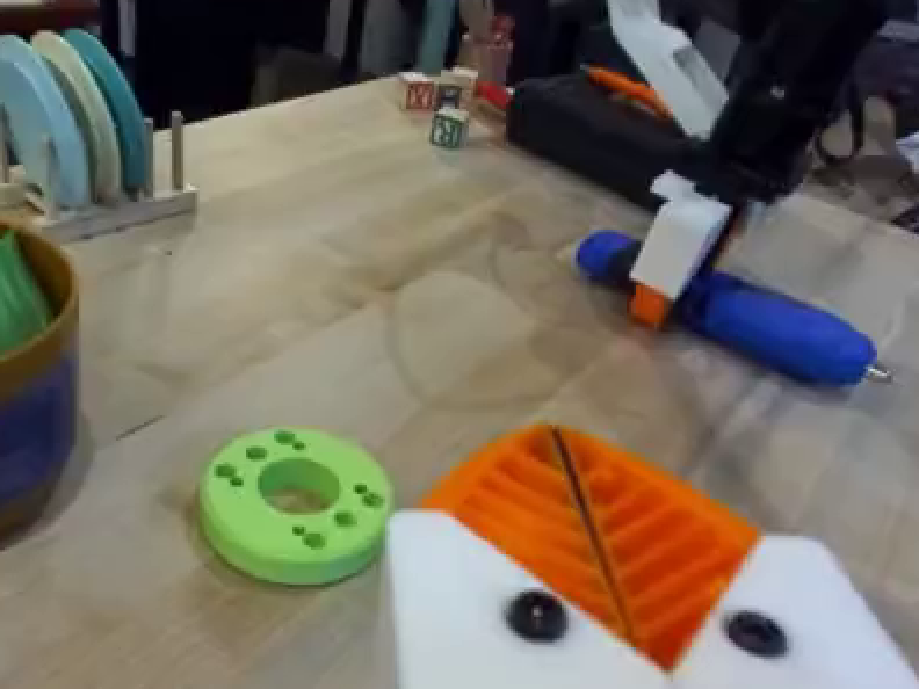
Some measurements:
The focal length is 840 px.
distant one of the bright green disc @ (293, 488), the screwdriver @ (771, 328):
screwdriver
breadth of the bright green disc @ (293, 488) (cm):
8.5
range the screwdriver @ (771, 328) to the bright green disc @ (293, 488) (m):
0.337
